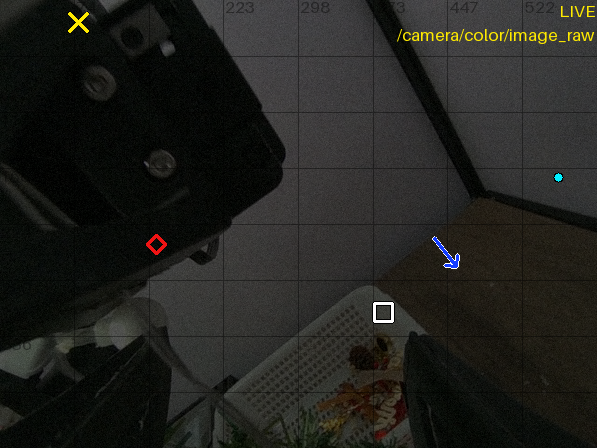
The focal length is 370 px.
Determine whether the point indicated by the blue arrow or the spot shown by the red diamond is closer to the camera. Should be the spot shown by the red diamond.
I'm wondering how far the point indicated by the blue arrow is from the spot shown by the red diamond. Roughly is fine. approx 706 mm
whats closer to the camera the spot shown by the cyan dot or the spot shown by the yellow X It looks like the spot shown by the yellow X is nearer.
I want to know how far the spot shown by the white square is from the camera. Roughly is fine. Roughly 599 mm.
